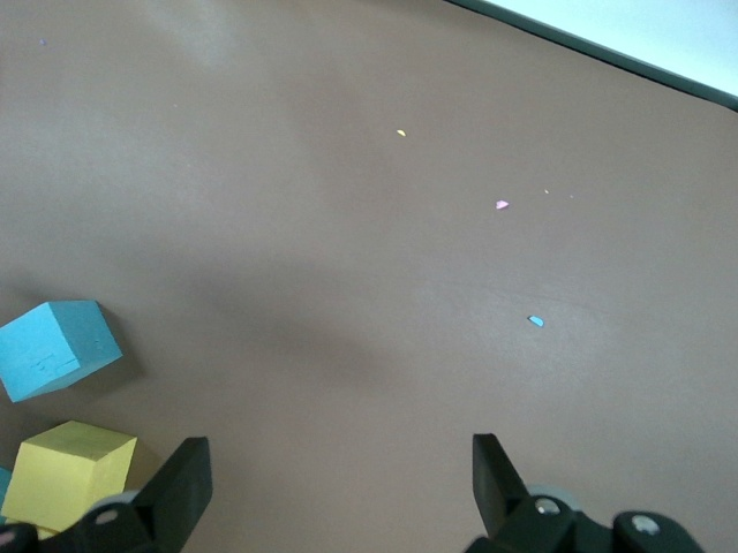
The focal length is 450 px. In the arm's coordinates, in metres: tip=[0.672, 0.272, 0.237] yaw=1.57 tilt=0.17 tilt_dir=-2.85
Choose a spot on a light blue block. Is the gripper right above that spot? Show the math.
Light blue block: pixel (60, 342)
Where the gripper would land: (370, 356)
Error right in the image ≈ -0.243 m
Error up in the image ≈ 0.019 m
Image right, in the arm's axes = (cos(yaw), sin(yaw)) = (cos(1.57), sin(1.57)) = (0.001, 1.000)
Image up, in the arm's axes = (-sin(yaw), cos(yaw)) = (-1.000, 0.001)
Move = error right × image right + error up × image up = -0.243 × (0.001, 1.000) + 0.019 × (-1.000, 0.001) = (-0.019, -0.243) m
New position = tip + move = (0.672, 0.272) + (-0.019, -0.243) = (0.653, 0.029) m
Length of the move = √((-0.019)² + (-0.243)²) = 0.244 m
Lined up (within 0.02 m)? 0.244 ≥ 0.02, so no
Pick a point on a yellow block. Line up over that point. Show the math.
Yellow block: pixel (73, 466)
Where the gripper would land: (370, 356)
Error right in the image ≈ -0.232 m
Error up in the image ≈ -0.077 m
Image right, in the arm's axes = (cos(yaw), sin(yaw)) = (cos(1.57), sin(1.57)) = (0.001, 1.000)
Image up, in the arm's axes = (-sin(yaw), cos(yaw)) = (-1.000, 0.001)
Move = error right × image right + error up × image up = -0.232 × (0.001, 1.000) + (-0.077) × (-1.000, 0.001) = (0.077, -0.232) m
New position = tip + move = (0.672, 0.272) + (0.077, -0.232) = (0.749, 0.040) m
Length of the move = √(0.077² + (-0.232)²) = 0.244 m
Lined up before the move (within 0.02 m)? 0.244 ≥ 0.02, so no
